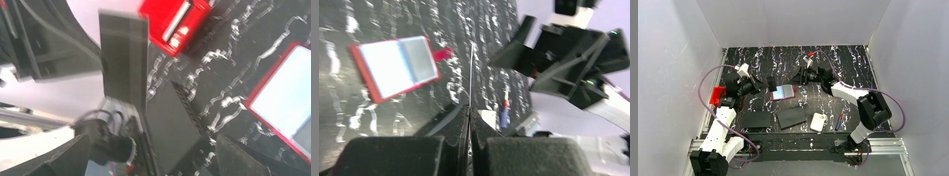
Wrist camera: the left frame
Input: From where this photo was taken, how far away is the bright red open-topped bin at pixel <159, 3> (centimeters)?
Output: 58.5 cm
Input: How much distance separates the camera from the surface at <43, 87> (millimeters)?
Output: 769 mm
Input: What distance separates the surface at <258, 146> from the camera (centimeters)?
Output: 30.6 cm
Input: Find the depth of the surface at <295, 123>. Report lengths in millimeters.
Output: 266 mm
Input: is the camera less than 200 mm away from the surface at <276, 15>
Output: no
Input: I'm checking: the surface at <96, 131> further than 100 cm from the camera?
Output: no
